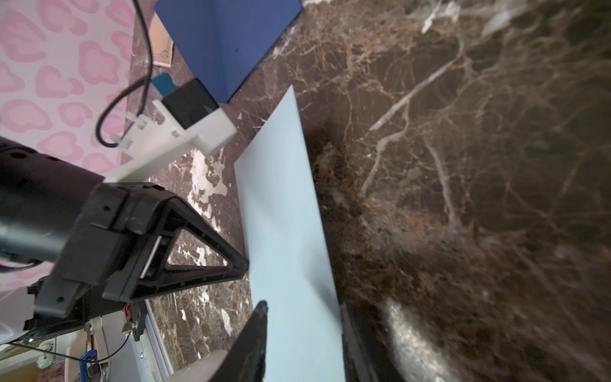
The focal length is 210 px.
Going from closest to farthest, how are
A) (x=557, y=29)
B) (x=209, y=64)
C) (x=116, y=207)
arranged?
(x=557, y=29)
(x=116, y=207)
(x=209, y=64)

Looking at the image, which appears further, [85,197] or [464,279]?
[85,197]

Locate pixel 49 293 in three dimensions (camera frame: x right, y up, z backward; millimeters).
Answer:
(-112, -42, -94)

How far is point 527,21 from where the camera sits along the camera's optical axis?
3.11 inches

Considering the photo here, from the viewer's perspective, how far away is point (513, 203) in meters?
0.08

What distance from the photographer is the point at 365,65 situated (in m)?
0.12

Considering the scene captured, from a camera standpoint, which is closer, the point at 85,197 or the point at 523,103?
the point at 523,103

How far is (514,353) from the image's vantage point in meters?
0.08

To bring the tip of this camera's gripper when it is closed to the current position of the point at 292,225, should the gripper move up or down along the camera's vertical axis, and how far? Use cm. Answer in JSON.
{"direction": "up", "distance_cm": 3.1}

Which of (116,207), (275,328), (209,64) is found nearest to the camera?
(116,207)

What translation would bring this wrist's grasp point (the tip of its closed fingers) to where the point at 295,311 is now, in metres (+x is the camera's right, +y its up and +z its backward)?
(-0.005, -0.018, -0.036)

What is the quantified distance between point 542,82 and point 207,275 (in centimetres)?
19.7

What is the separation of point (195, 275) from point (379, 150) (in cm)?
14.4

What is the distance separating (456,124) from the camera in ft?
0.30

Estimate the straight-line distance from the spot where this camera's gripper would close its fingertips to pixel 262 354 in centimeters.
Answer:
2.2

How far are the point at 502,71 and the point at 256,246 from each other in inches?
6.62

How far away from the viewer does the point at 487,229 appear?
8.5 centimetres

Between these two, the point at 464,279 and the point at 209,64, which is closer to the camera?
the point at 464,279

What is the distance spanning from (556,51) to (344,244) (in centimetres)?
11.1

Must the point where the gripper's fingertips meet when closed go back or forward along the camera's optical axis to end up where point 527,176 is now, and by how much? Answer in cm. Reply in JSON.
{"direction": "back", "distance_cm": 1.7}

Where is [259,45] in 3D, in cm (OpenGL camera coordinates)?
(-3.8, 11.7, -18.3)

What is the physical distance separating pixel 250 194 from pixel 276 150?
2.03 inches

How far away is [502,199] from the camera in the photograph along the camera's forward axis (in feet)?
0.27

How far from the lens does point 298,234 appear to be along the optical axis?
0.414ft

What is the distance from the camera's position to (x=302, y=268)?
0.410 feet

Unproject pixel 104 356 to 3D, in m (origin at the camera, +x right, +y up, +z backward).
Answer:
(-0.550, -0.426, -0.590)

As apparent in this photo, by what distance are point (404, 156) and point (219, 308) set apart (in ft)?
0.72
